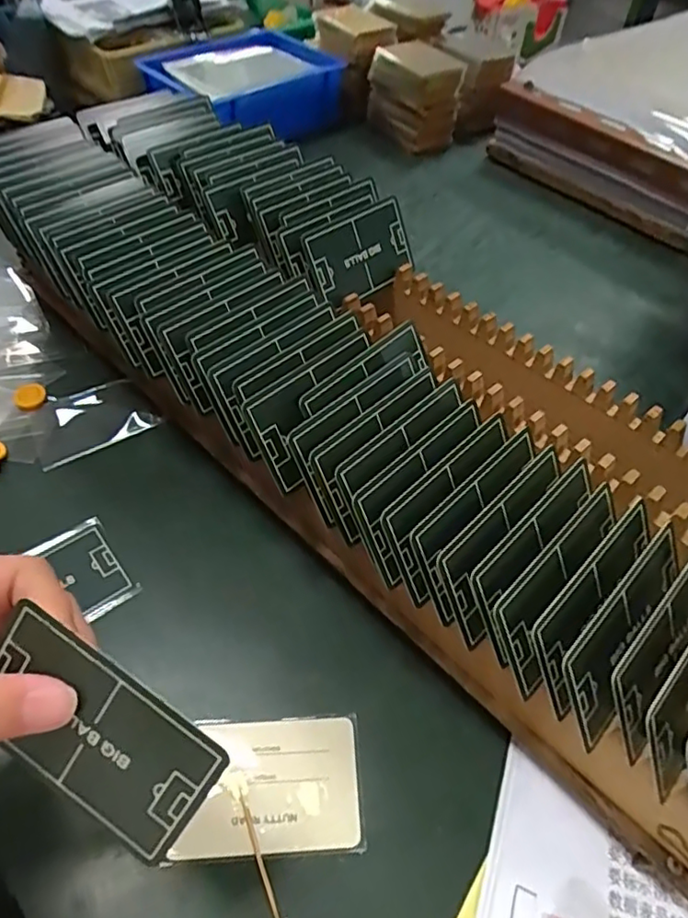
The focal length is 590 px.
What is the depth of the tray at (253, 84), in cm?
70.0
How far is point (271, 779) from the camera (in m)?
0.269
